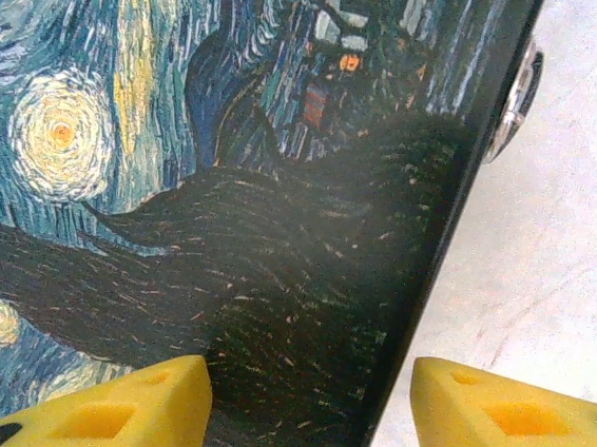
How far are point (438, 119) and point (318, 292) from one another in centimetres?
3.8

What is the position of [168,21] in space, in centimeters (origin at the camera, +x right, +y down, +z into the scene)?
(-2.7, -4.2, 8.5)

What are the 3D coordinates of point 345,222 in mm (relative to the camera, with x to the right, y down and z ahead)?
(9, 0, 77)

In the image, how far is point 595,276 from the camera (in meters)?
0.141

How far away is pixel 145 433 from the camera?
62 mm

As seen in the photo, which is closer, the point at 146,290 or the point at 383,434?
the point at 146,290

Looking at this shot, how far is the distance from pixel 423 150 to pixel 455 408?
0.144 feet

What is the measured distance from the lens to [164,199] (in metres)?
0.089

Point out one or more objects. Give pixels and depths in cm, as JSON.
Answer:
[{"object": "table", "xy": [564, 285], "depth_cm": 14.4}, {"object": "painted lid", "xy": [186, 159], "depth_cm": 8.7}]

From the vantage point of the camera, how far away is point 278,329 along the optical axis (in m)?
0.084

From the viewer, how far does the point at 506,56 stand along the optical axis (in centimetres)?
6.8

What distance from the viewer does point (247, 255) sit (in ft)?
0.275

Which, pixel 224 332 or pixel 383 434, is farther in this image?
pixel 383 434

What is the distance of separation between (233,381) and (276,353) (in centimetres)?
1.3

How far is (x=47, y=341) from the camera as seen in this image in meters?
0.106

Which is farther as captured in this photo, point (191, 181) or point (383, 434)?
point (383, 434)

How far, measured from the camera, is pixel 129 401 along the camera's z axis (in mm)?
71
